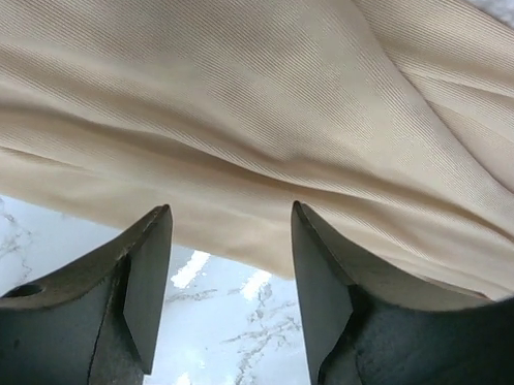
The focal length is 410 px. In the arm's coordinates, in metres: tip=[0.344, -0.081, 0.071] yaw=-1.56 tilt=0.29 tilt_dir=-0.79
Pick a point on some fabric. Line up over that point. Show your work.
Fabric: pixel (104, 68)
Spot straight below the gripper: (204, 130)
Gap right in the image: about -0.039 m
Gap up in the image: about 0.036 m
Image right, in the arm's axes = (cos(yaw), sin(yaw)) = (cos(-1.56), sin(-1.56)) = (0.011, -1.000)
Image up, in the arm's axes = (-sin(yaw), cos(yaw)) = (1.000, 0.011)
Move = gap right * image right + gap up * image up = -0.039 * (0.011, -1.000) + 0.036 * (1.000, 0.011) = (0.036, 0.039) m
New position = tip + move = (0.344, -0.081) + (0.036, 0.039) = (0.380, -0.042) m
Distance to move = sqrt(0.036^2 + 0.039^2) = 0.053 m
Lined up before moving (within 0.02 m)? 0.053 >= 0.02, so no
